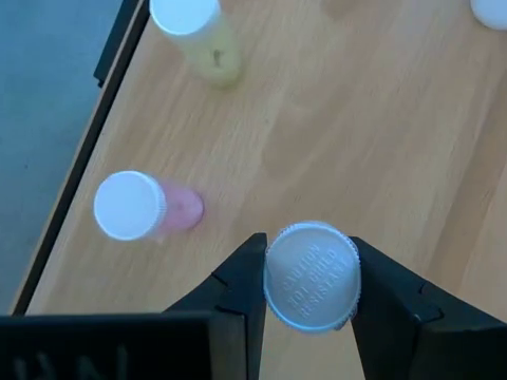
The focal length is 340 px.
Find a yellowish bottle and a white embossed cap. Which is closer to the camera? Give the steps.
Yellowish bottle: at (198, 31), depth ≈ 13.1 cm
White embossed cap: at (311, 277), depth ≈ 8.8 cm
Comparison: 8.8 < 13.1
Closer to the camera: white embossed cap
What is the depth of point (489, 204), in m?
0.218
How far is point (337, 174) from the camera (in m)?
0.182
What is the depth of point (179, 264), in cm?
18.7
